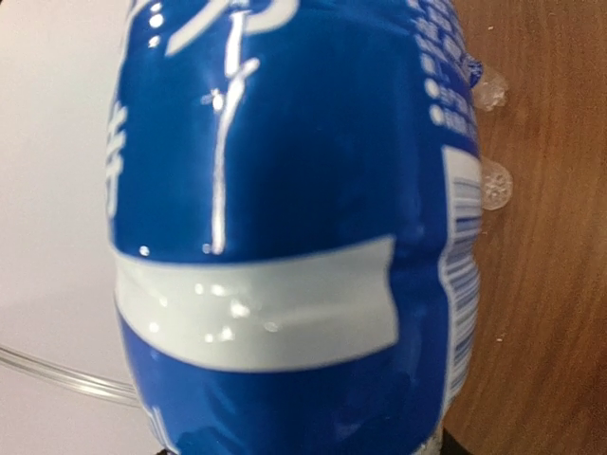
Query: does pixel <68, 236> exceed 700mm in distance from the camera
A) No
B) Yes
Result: A
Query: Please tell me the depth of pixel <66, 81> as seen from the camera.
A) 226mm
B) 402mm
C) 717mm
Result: B
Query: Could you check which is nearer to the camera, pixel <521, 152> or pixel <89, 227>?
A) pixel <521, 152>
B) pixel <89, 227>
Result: A
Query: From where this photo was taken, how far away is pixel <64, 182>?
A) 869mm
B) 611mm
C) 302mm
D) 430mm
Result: D
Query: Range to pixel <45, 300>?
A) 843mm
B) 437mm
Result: B
